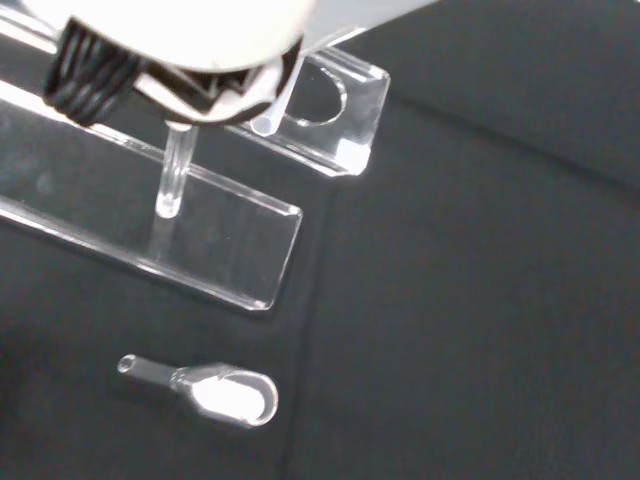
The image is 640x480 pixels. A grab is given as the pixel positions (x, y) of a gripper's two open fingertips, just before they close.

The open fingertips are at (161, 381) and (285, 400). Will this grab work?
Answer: Yes

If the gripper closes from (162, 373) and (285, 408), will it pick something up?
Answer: Yes

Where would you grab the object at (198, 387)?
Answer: [[164, 371], [284, 407]]

